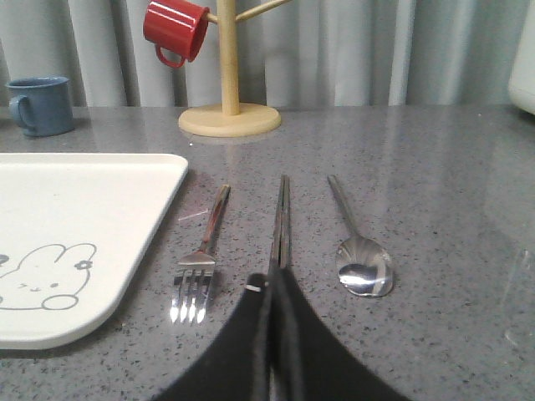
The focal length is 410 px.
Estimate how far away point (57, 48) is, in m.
0.664
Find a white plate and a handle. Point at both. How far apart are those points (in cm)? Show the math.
White plate: at (82, 213), depth ≈ 34.7 cm
Handle: at (15, 104), depth ≈ 51.0 cm
Difference in the image plane ≈ 19.8 cm
Depth difference = 51.0 − 34.7 = 16.3 cm
Total distance = √(difference in the image plane² + depth difference²) = √(19.8² + 16.3²) = 25.6 cm
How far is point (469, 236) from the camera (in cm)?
30.9
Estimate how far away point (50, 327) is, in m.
0.226
